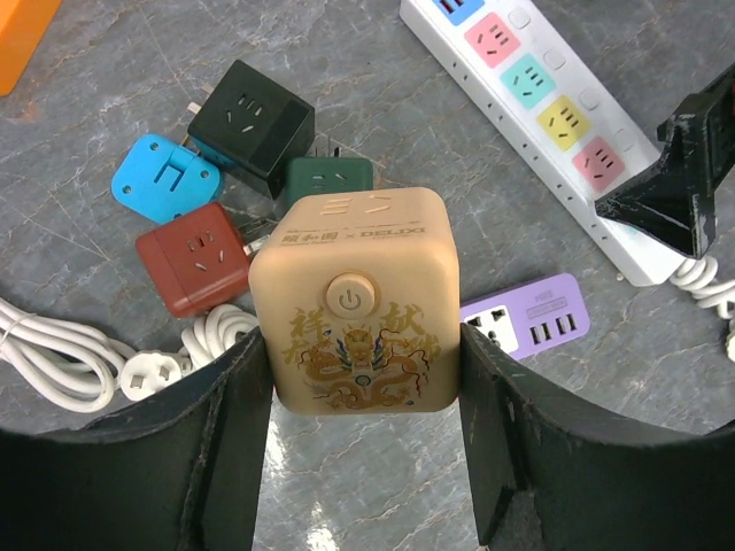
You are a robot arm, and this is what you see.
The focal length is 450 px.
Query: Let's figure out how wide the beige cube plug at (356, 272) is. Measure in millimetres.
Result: Somewhere near 55 millimetres.
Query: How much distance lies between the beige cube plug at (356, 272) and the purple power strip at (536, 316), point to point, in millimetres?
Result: Best guess: 246 millimetres.
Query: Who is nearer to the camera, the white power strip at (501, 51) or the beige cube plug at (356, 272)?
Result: I'd say the beige cube plug.
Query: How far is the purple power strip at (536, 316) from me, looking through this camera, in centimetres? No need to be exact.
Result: Close to 33 centimetres.
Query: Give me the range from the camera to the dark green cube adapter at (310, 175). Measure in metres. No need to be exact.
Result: Close to 0.29 metres.
